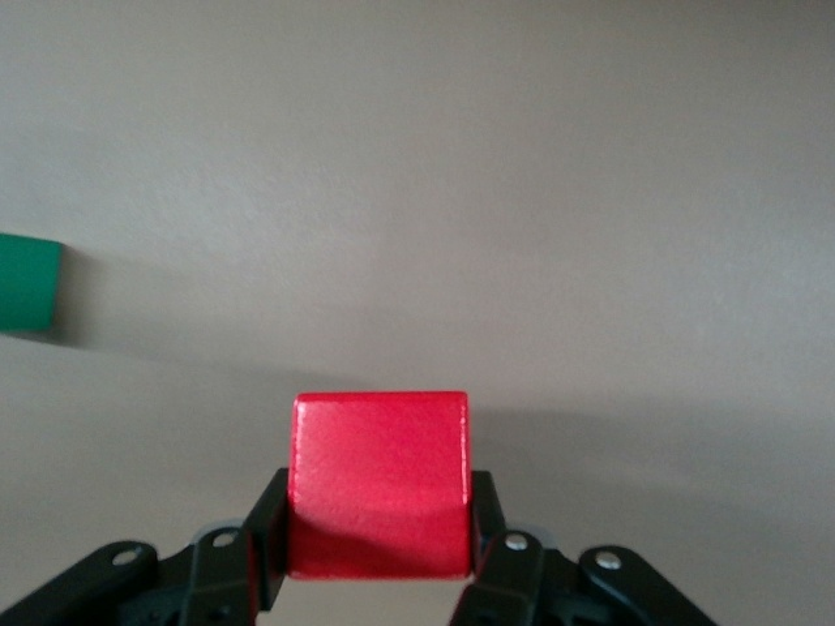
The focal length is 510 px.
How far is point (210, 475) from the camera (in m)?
0.275
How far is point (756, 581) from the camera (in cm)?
25.2
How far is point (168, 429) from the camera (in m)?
0.277
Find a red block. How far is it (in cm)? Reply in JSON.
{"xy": [379, 489], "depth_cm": 13.2}
